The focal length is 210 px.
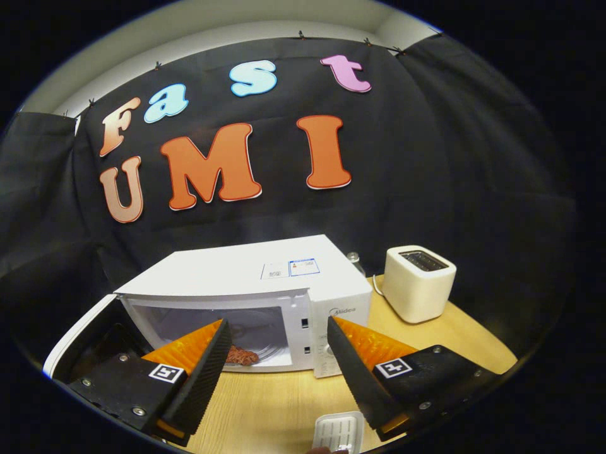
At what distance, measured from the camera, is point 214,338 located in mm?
105

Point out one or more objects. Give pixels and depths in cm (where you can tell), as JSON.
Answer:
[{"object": "small white tray", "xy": [338, 432]}, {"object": "small jar", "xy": [353, 258]}, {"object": "white toaster", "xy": [420, 282], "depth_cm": 38.9}, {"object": "microwave", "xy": [235, 273], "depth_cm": 32.8}]

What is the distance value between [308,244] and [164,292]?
0.325 meters

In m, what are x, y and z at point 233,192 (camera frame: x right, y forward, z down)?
(-0.242, 0.674, -0.143)

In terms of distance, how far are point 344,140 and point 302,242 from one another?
483 millimetres

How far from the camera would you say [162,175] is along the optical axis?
2.066 ft

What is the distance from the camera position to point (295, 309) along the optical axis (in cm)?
26.6

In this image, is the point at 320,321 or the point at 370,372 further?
the point at 320,321

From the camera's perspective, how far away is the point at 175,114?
1.916ft

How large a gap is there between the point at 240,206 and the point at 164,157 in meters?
0.403

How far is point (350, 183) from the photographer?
0.721 metres

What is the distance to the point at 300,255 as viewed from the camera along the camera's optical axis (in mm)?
391

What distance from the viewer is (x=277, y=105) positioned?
630mm

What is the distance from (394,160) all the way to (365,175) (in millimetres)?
160

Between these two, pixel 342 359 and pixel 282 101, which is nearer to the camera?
pixel 342 359

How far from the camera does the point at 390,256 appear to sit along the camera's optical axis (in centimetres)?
55.1

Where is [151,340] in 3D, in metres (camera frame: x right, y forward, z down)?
(-0.295, 0.255, 0.264)

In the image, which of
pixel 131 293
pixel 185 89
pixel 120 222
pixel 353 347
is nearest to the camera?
pixel 353 347
